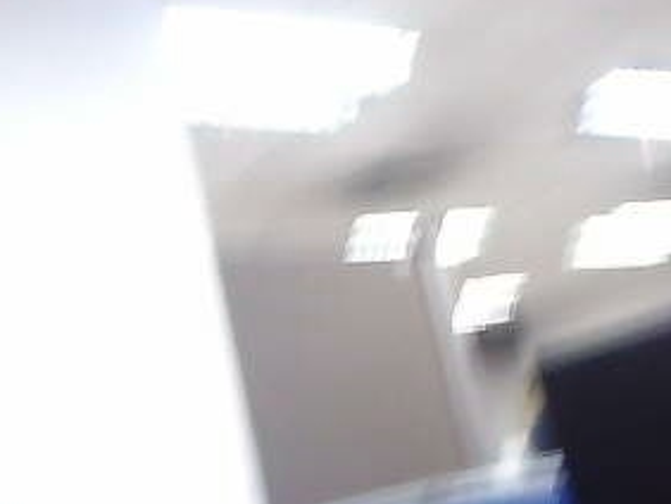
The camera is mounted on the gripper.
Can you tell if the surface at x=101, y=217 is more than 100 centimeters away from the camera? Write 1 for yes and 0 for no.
1
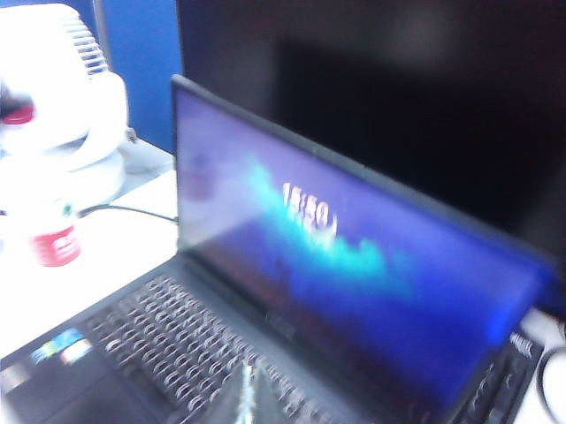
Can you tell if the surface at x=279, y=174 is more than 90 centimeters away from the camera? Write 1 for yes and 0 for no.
0
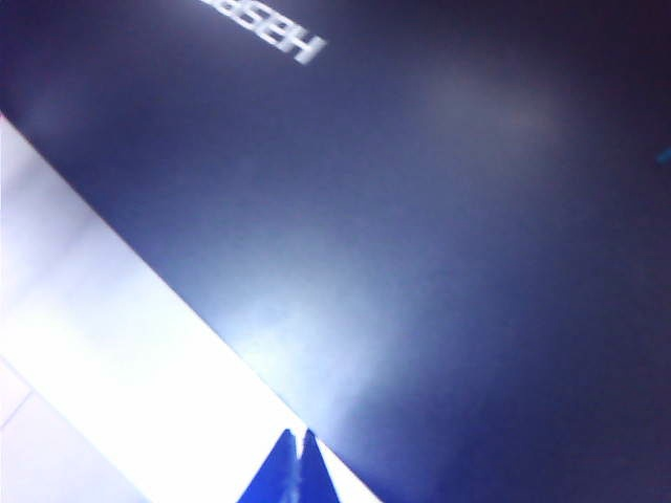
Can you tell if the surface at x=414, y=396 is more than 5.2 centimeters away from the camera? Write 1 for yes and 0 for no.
1
